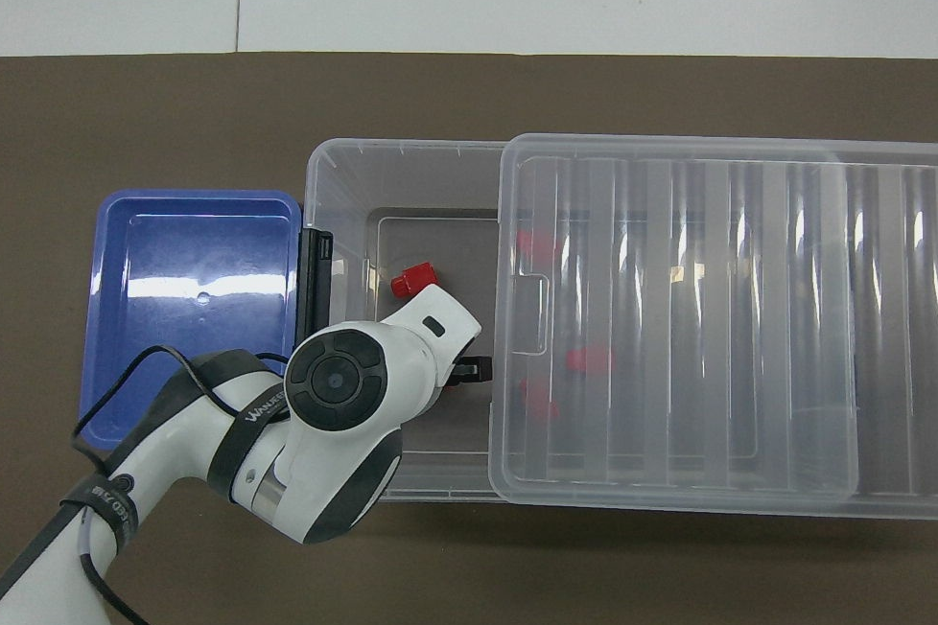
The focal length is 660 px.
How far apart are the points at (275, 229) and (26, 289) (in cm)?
33.9
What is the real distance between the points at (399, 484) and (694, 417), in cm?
38.7
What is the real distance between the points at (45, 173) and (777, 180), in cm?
92.8
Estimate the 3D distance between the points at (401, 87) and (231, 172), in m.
0.255
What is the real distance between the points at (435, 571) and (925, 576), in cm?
61.0
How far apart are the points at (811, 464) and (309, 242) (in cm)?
56.7
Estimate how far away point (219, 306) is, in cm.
85.2
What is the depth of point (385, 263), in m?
0.870
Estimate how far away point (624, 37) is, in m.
0.907
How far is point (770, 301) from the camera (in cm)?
68.6
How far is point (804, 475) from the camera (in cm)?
66.7
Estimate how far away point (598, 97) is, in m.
0.890
